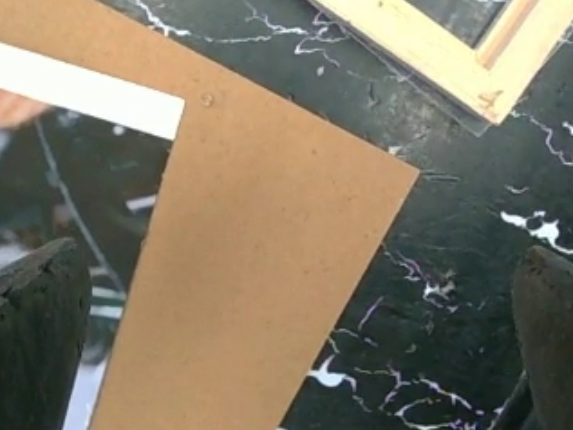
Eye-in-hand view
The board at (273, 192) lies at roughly 306 mm from the camera.
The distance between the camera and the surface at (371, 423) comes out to 336 mm.
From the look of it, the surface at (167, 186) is 304 mm from the camera.
